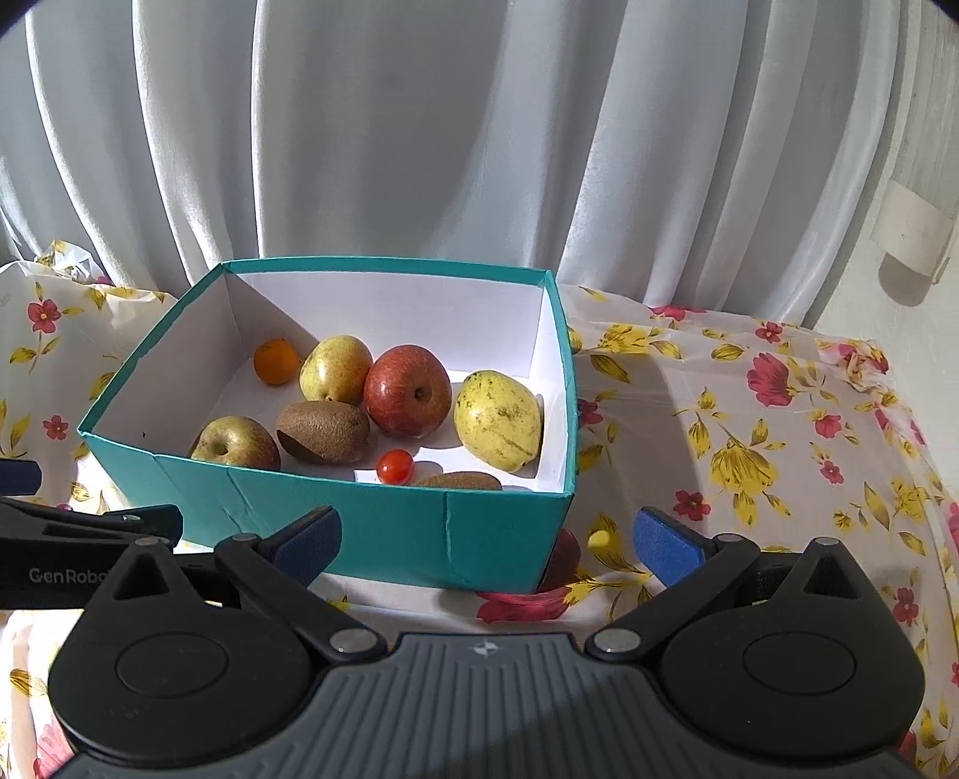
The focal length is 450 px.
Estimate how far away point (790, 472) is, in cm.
33.8
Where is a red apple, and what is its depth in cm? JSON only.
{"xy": [409, 389], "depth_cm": 31.2}
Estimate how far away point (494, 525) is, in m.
0.200
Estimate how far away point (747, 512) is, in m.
0.308
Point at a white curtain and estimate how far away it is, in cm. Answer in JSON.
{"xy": [418, 132], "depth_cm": 38.0}
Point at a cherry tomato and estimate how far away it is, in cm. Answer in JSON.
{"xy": [394, 466], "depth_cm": 30.0}
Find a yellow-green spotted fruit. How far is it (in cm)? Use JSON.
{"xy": [497, 419], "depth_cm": 29.6}
